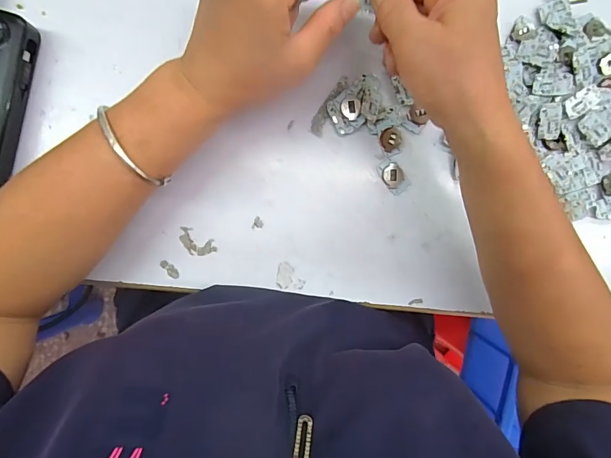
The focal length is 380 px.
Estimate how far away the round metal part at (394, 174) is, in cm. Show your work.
Endpoints: (385, 166), (400, 184)
True span ≈ 2.1 cm
Span in pixels = √((400 − 385)² + (184 − 166)²) = 23 px
Distance = focal length × true span / span in pixels = 380 × 2.1 / 23 = 34.7 cm
